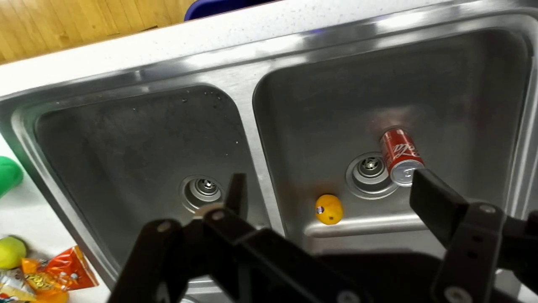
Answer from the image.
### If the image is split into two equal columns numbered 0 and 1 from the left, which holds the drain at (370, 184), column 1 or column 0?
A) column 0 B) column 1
B

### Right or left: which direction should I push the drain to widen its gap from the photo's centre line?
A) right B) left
A

